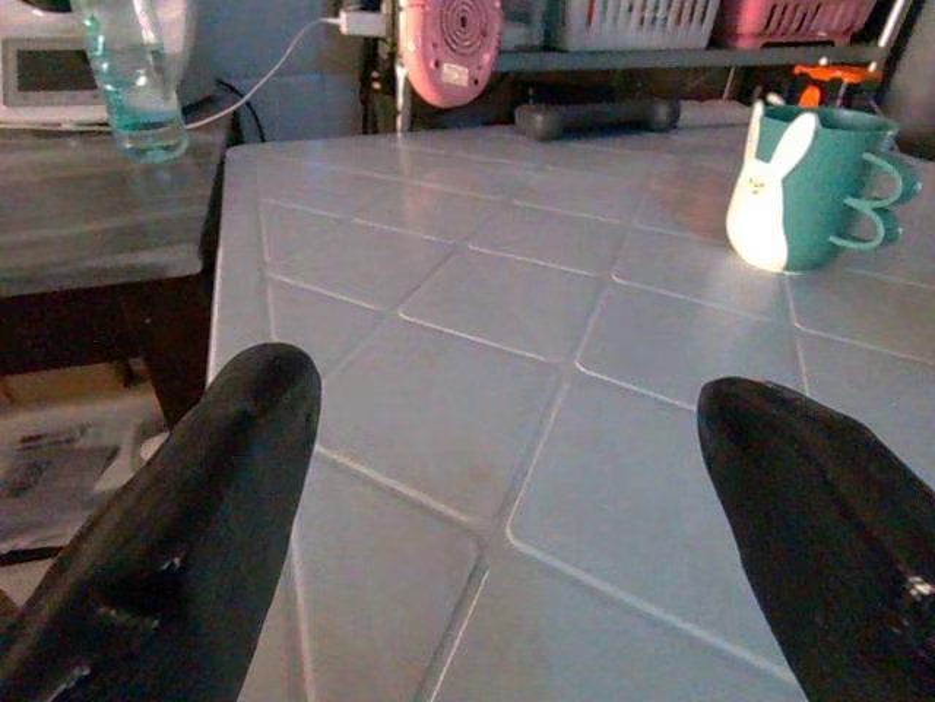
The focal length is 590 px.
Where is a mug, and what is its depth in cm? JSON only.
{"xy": [796, 208], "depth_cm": 35.2}
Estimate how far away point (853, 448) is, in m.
0.072
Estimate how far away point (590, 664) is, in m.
0.161
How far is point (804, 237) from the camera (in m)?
0.359
